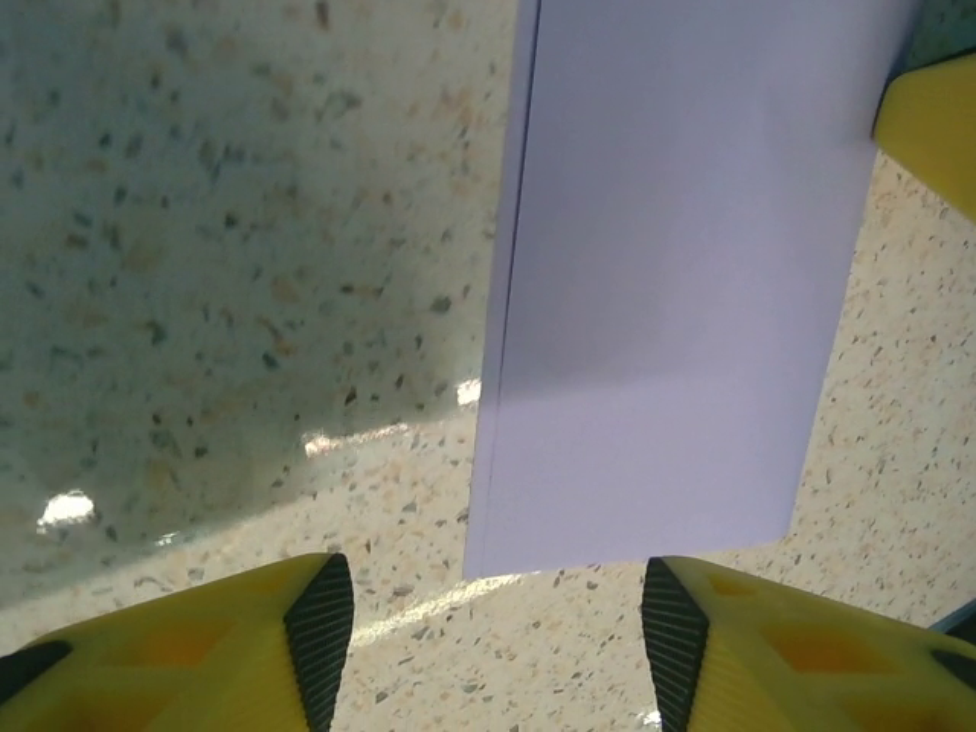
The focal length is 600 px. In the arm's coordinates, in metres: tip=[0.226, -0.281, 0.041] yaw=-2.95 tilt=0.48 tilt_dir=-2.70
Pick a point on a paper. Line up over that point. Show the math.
Paper: pixel (690, 156)
Where the gripper would land: (426, 486)
Offset right in the image ≈ 0.059 m
Offset up in the image ≈ 0.062 m
Image right, in the arm's axes = (cos(yaw), sin(yaw)) = (cos(-2.95), sin(-2.95)) = (-0.982, -0.190)
Image up, in the arm's axes = (-sin(yaw), cos(yaw)) = (0.190, -0.982)
Move = offset right · image right + offset up · image up = 0.059 · (-0.982, -0.190) + 0.062 · (0.190, -0.982) = (-0.046, -0.072) m
New position = tip + move = (0.226, -0.281) + (-0.046, -0.072) = (0.180, -0.353) m
Distance to move = √((-0.046)² + (-0.072)²) = 0.085 m
Already lined up (within 0.02 m)? 0.085 ≥ 0.02, so no
